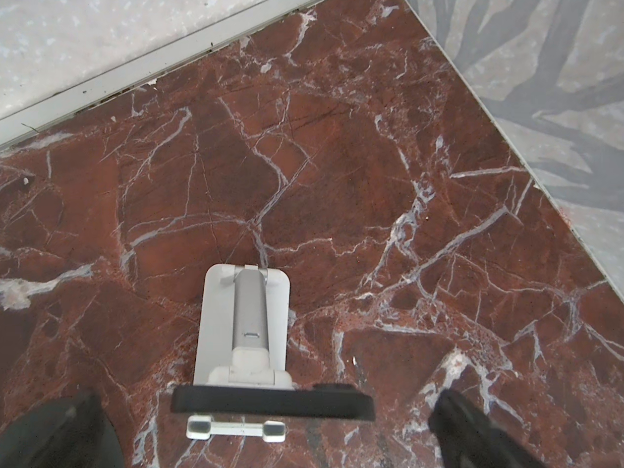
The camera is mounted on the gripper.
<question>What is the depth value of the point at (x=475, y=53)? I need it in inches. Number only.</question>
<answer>15.7</answer>
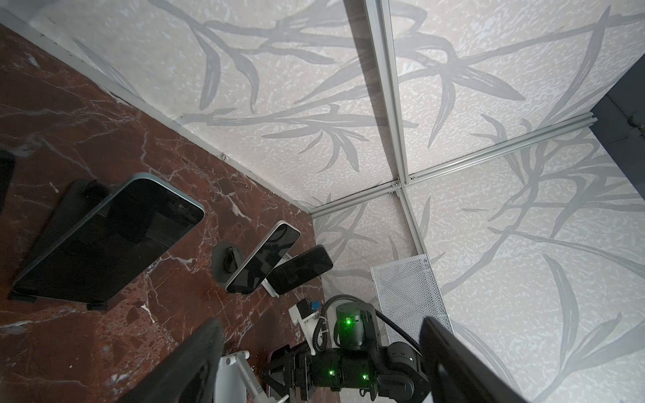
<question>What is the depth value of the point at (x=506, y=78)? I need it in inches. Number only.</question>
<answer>20.2</answer>
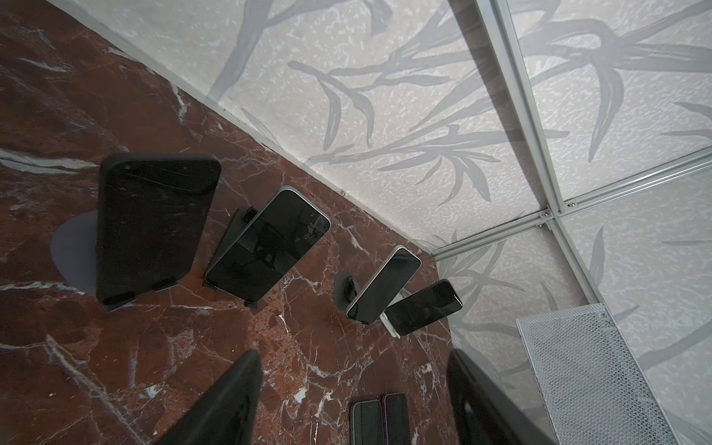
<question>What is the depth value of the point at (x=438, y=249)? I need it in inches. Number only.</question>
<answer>36.4</answer>
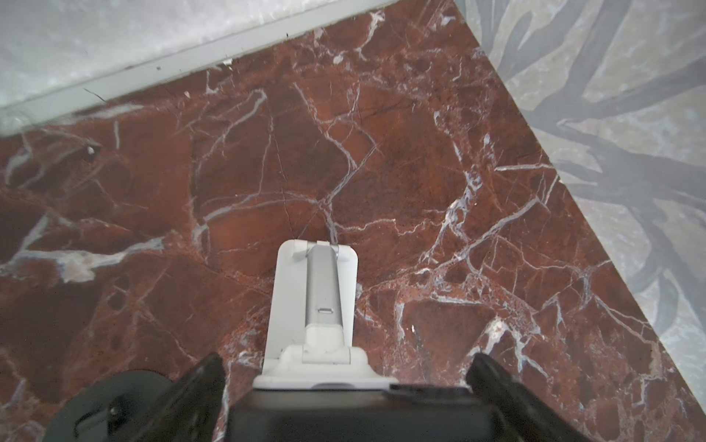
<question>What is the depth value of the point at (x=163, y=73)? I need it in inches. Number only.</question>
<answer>8.5</answer>
